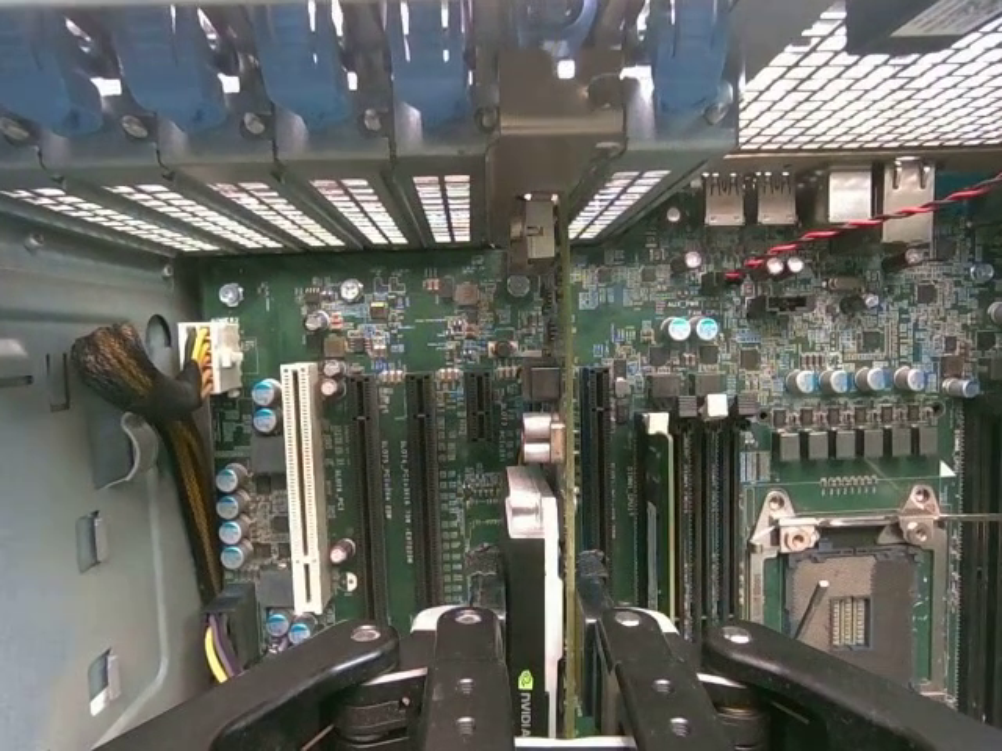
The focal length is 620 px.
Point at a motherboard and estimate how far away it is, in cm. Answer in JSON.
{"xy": [767, 421], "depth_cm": 22.5}
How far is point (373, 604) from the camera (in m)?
0.223
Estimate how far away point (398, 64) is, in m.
0.095
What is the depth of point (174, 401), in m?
0.160
